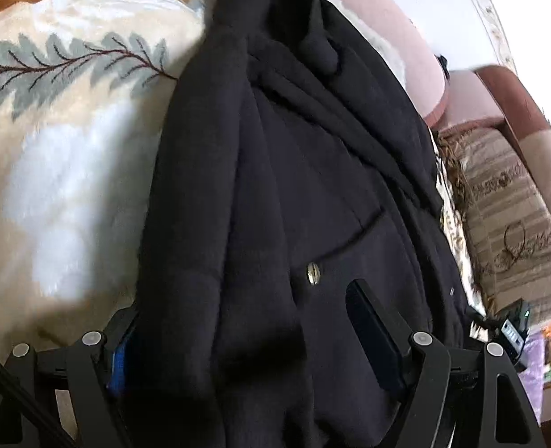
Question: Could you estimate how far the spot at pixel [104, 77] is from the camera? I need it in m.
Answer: Close to 0.111 m.

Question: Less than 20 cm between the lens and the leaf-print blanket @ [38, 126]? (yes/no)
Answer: Yes.

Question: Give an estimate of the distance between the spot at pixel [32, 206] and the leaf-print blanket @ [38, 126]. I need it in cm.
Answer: Somewhere around 3.8 cm.

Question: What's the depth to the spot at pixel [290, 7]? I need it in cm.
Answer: It's roughly 20.6 cm from the lens.

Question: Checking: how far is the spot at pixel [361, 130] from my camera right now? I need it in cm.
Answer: Depth: 25.1 cm.

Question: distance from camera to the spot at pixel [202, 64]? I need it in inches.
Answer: I'd say 4.8 in.

